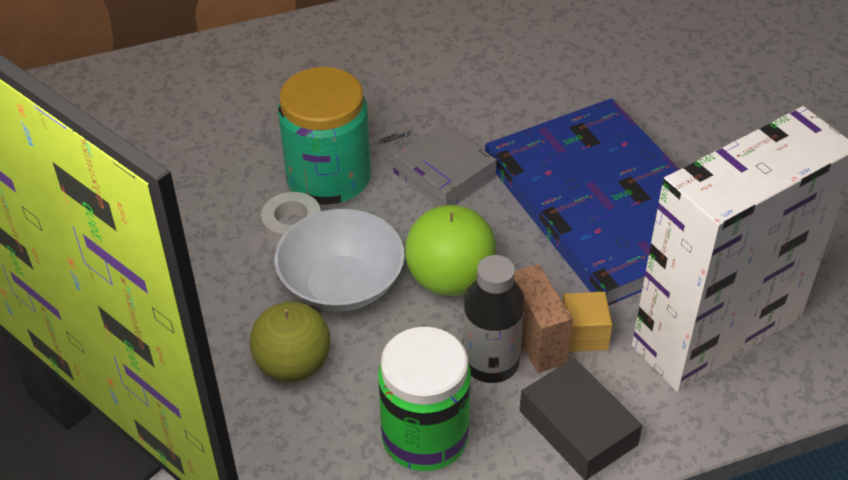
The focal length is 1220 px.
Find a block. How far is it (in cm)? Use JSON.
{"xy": [580, 418], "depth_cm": 99.3}
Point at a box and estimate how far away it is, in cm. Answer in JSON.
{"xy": [543, 320], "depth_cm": 102.0}
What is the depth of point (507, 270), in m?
0.982
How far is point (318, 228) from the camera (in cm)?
114.5
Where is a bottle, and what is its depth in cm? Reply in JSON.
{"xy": [493, 321], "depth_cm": 99.3}
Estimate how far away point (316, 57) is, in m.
1.361
